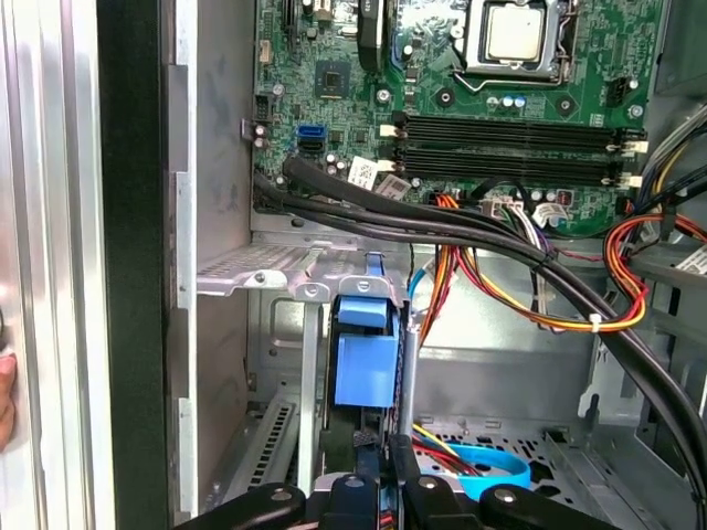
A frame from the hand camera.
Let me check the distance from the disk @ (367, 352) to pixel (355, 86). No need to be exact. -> Just about 19cm.
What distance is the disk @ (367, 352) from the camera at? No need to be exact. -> 16cm.
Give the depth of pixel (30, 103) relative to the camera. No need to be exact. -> The depth is 30cm.
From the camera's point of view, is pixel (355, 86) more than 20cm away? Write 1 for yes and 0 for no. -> 1
